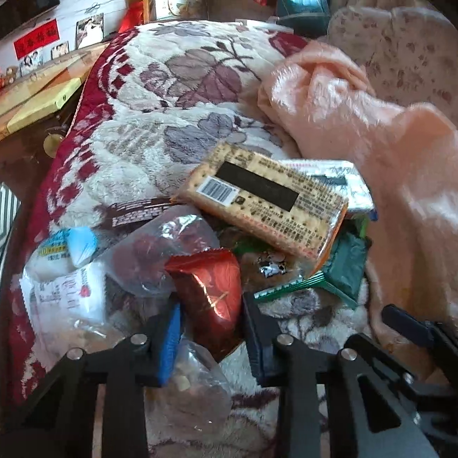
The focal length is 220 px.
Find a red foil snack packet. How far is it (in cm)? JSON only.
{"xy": [211, 288], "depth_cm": 9.9}
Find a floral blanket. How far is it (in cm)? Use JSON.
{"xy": [158, 147], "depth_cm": 22.1}
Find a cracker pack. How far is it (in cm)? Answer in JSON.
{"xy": [266, 208], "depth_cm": 13.3}
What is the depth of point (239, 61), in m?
0.28
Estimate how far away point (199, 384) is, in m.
0.09
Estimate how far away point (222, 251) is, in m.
0.11
